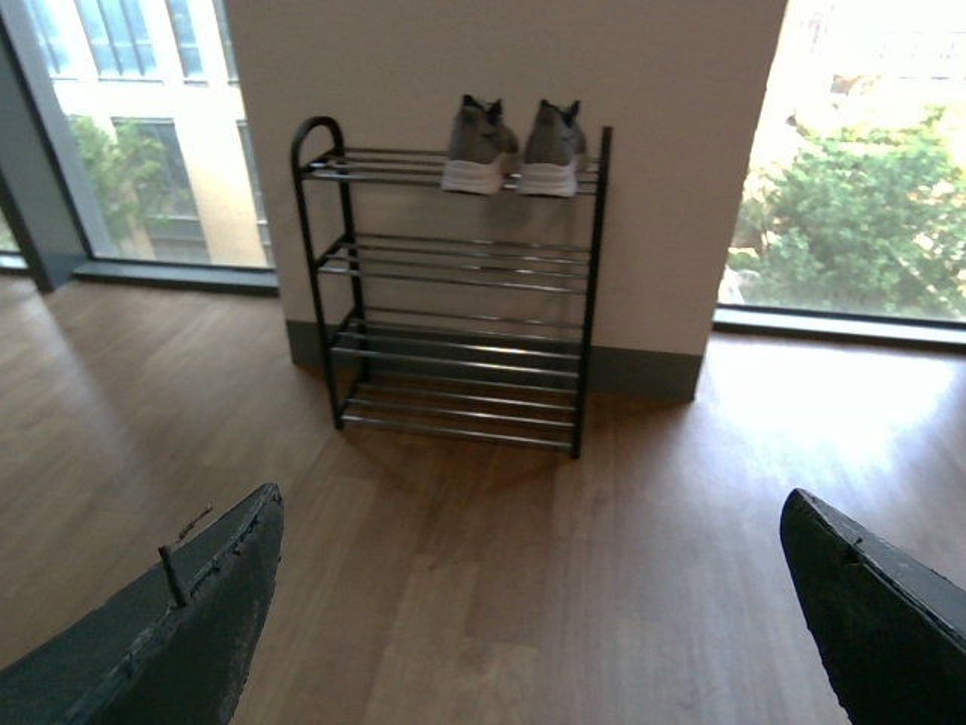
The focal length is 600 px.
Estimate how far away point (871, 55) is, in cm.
118.9
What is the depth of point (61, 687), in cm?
5.8
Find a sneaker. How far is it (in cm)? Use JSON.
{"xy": [485, 150], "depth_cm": 92.6}
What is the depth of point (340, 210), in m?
1.168
